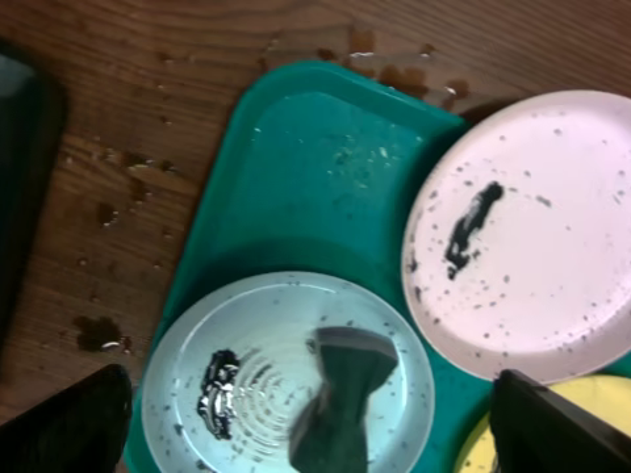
the surface at (416, 183) distance from lens (cm): 27.1
the surface at (297, 65) distance to camera (cm): 24.0
the surface at (454, 164) to the surface at (161, 121) dist (cm): 17.7
